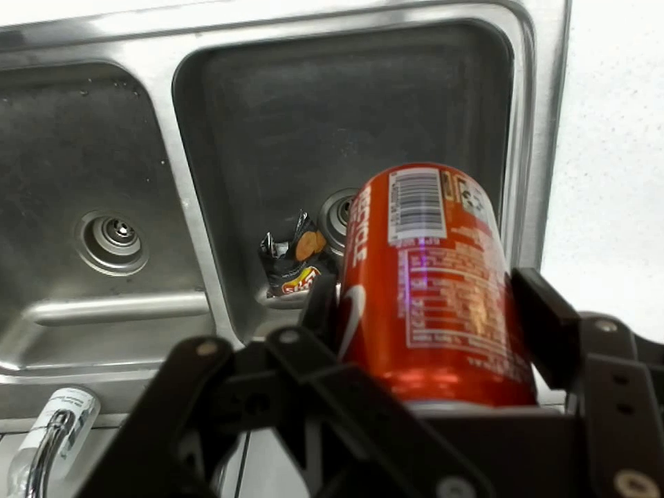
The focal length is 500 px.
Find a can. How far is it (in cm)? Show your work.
Location: (422, 277)
Opposite edges: (341, 286), (509, 283)
Size in pixels = √((509 − 341)² + (286 − 283)²) = 168 px
Physical size ≈ 4.9 cm
Distance from the camera = focal length × physical size ÷ size in pixels = 500 × 4.9 ÷ 168 = 14.6 cm
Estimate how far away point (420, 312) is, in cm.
12.9
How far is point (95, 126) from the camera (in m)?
0.68
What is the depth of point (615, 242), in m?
0.61
